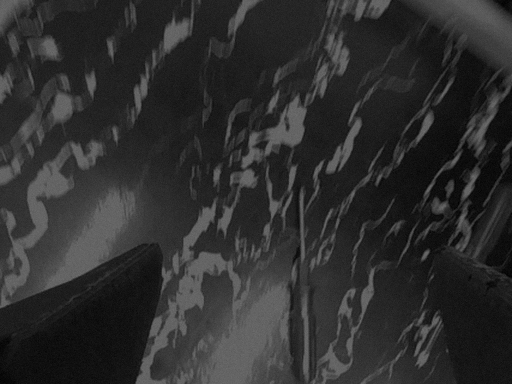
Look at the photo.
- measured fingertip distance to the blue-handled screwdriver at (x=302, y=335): 266 mm
